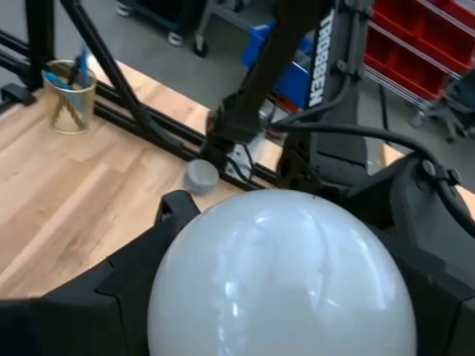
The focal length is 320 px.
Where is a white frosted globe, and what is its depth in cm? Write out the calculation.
Position in the image: (280, 285)
Opposite edges: (157, 272), (399, 272)
Apparent size = 399 - 157 = 242 px
True size ≈ 5.6 cm
Depth = focal length · true size / apparent size = 320 · 5.6 / 242 = 7.4 cm
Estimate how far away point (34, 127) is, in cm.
52.2
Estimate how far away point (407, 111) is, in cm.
272.5
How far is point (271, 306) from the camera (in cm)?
6.7
